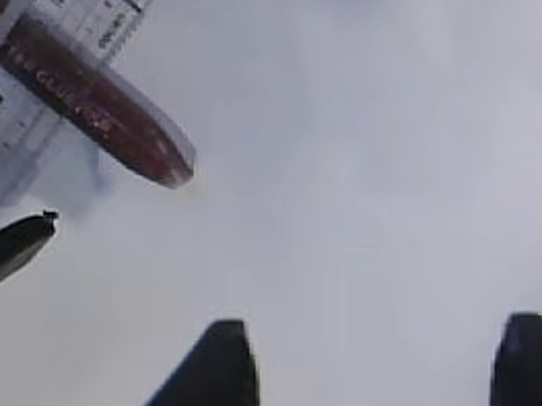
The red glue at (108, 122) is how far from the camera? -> 27.8 centimetres
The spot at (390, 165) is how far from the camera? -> 26.6 centimetres
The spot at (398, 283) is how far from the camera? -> 27.9 centimetres
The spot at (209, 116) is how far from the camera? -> 27.9 centimetres
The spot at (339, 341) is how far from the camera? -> 29.4 centimetres
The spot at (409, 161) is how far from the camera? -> 26.3 centimetres
